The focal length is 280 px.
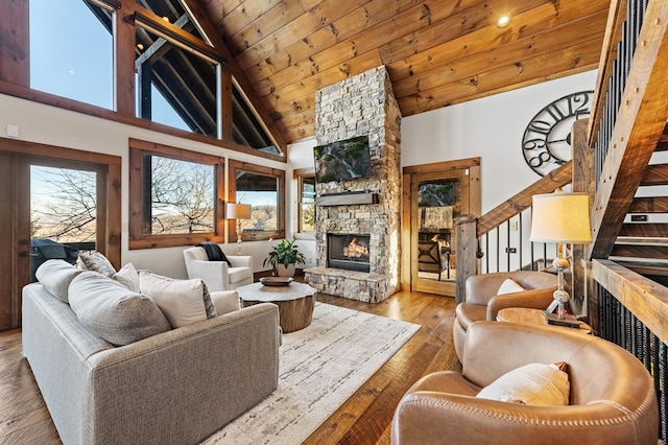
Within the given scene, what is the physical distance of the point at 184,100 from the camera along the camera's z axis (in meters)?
4.78

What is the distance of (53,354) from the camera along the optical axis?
1534 mm

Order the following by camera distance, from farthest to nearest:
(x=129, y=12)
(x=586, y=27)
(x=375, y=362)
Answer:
(x=129, y=12) → (x=586, y=27) → (x=375, y=362)

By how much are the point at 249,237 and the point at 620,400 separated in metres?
5.47

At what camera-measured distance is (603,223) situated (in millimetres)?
1937

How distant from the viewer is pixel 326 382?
2.05 m

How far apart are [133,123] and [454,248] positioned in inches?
198

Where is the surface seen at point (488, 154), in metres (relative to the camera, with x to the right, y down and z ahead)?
(2.21, -0.97, 4.02)

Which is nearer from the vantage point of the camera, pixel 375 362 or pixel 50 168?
pixel 375 362

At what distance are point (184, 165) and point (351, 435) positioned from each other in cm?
454

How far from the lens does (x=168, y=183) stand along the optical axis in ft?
14.6

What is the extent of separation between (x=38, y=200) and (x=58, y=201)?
0.18m

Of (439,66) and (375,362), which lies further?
(439,66)

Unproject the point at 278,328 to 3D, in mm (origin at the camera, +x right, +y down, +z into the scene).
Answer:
(-378, 716, 1906)

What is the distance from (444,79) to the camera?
410 centimetres

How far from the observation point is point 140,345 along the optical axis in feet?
4.22

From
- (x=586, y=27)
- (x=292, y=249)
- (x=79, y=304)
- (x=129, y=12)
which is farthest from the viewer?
(x=292, y=249)

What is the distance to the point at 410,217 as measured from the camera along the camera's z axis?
4684 mm

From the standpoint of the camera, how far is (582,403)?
0.90m

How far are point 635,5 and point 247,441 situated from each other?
2.93 metres

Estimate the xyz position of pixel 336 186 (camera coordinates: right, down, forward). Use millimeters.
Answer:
(45, -622, 4867)

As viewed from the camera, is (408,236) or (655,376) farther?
(408,236)

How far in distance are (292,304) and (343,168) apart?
8.25ft
